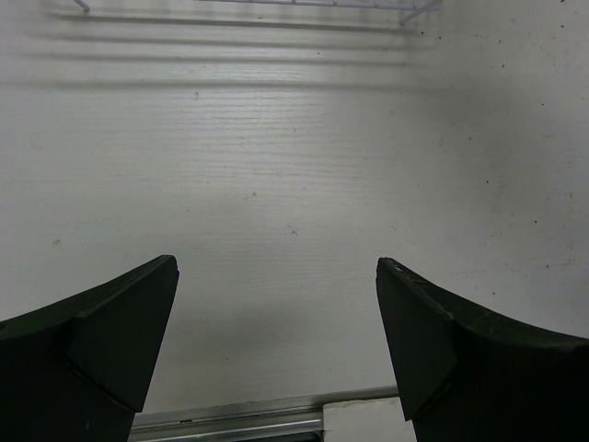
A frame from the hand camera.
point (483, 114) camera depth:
300mm
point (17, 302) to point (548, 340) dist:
301mm
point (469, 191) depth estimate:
302mm
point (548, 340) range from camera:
64mm
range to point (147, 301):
120mm
